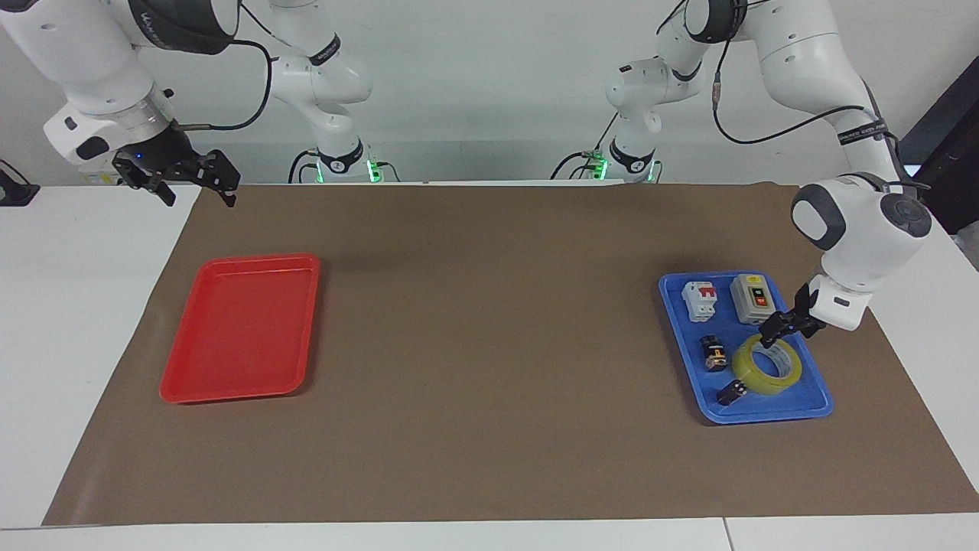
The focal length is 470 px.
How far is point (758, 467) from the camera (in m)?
0.84
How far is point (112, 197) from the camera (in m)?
1.19
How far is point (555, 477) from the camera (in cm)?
82.3
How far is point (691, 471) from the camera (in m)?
0.83
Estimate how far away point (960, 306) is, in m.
1.06
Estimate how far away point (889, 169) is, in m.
0.73
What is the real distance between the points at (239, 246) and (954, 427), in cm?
154.2
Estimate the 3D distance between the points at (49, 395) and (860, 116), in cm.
150.7
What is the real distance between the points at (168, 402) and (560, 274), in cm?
82.0
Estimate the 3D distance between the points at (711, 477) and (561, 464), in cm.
26.4
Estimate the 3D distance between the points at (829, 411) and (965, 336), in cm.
43.5
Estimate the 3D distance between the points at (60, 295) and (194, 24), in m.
0.85
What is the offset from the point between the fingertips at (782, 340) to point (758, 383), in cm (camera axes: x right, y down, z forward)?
-4.6, 8.1, 0.2
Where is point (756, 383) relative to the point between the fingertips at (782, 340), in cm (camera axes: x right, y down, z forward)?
-5.1, 8.3, 0.1
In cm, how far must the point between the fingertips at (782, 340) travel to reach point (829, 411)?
15.1
